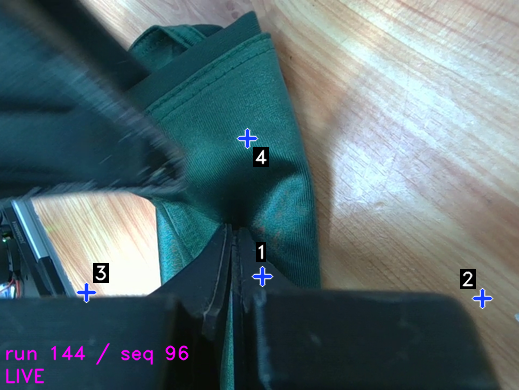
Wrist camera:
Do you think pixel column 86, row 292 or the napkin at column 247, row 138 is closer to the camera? the napkin at column 247, row 138
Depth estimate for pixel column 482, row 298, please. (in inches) about 4.1 inches
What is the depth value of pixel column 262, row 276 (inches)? about 3.5 inches
